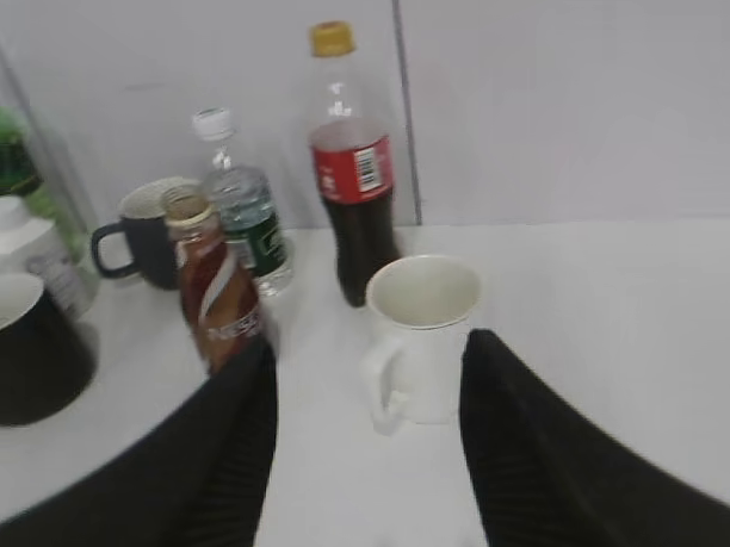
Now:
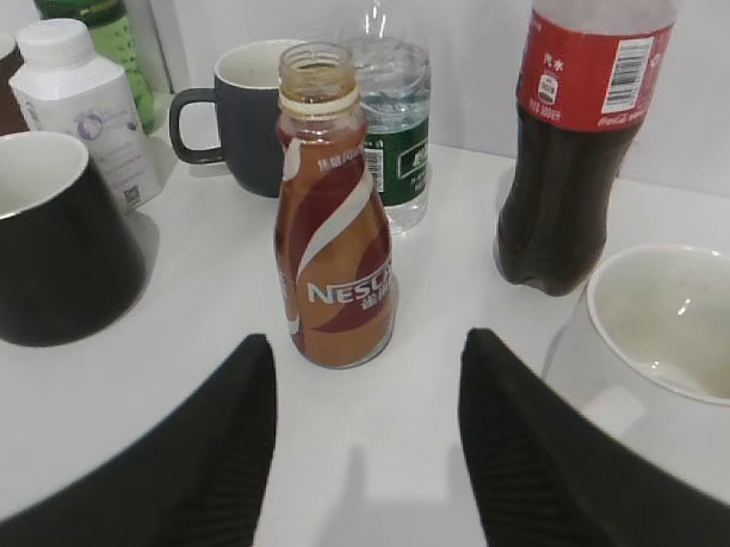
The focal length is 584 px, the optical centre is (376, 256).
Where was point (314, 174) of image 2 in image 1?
[195, 260]
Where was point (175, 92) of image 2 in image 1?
[90, 231]
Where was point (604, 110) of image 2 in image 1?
[361, 189]
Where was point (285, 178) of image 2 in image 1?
[178, 267]
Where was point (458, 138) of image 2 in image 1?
[309, 222]
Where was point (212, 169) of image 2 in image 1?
[131, 280]
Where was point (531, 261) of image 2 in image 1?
[359, 289]
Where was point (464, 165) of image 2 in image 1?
[316, 238]
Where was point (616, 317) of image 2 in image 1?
[400, 306]
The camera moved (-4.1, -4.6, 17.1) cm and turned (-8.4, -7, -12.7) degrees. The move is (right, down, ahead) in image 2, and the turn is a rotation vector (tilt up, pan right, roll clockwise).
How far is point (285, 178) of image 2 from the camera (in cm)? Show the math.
Match in image 1: (178, 267)
Lens distortion: small
Without the rotation = (178, 267) rotated by (8.4, 7, 12.7) degrees = (264, 147)
Parallax in y = 147 - 178 = -31 px
Pixels from centre = 147 - 256 = -109 px
Depth = (focal length · move down - pixels from centre · move ahead) / parallax = (584 · (-4.6) - (-109) · 17.1) / (-31) = (-2686.4 - (-1863.9)) / (-31) = -822.5 / (-31) = 26.5 cm
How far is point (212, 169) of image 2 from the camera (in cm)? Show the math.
Match in image 1: (131, 280)
Lens distortion: small
Without the rotation = (131, 280) rotated by (8.4, 7, 12.7) degrees = (219, 150)
Parallax in y = 150 - 169 = -19 px
Pixels from centre = 150 - 256 = -106 px
Depth = (focal length · move down - pixels from centre · move ahead) / parallax = (584 · (-4.6) - (-106) · 17.1) / (-19) = (-2686.4 - (-1812.6)) / (-19) = -873.8 / (-19) = 46.0 cm
